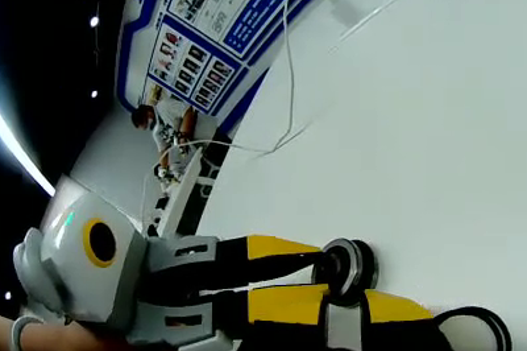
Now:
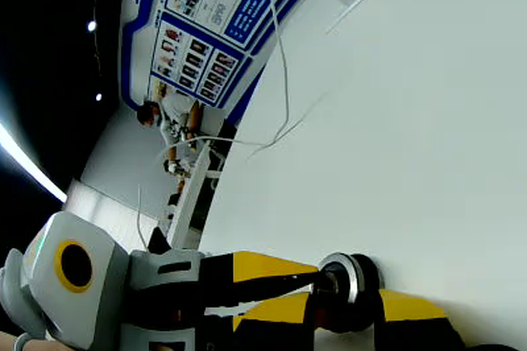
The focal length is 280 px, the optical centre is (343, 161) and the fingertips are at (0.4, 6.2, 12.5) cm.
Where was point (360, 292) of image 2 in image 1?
[358, 273]
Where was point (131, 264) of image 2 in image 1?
[148, 247]
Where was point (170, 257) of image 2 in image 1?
[187, 242]
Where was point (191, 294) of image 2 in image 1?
[207, 274]
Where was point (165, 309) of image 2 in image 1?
[181, 288]
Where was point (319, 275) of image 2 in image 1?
[324, 255]
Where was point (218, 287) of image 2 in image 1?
[233, 265]
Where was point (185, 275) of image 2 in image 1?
[202, 255]
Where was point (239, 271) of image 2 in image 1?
[253, 251]
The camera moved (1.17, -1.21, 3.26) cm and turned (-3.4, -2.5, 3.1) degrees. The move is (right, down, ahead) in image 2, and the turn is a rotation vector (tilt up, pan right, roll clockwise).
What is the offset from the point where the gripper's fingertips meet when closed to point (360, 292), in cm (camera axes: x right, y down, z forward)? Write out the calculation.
In image 1: (358, 273)
Lens distortion: too large to triangulate
Depth ≈ 11.5 cm
Right of the camera ≈ 0.7 cm
Down from the camera ≈ 5.8 cm
Offset = (right, down, depth) - fingertips = (0.7, 5.8, 11.5) - (0.4, 6.2, 12.5) = (0.3, -0.4, -1.0) cm
Would the fingertips close on that exact spot? yes
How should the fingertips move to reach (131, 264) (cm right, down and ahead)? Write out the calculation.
In image 1: (148, 247)
Lens distortion: too large to triangulate
Depth ≈ 14.0 cm
Right of the camera ≈ -14.5 cm
Down from the camera ≈ 7.0 cm
Offset = (right, down, depth) - fingertips = (-14.5, 7.0, 14.0) - (0.4, 6.2, 12.5) = (-14.9, 0.8, 1.5) cm
Would the fingertips close on that exact spot? no
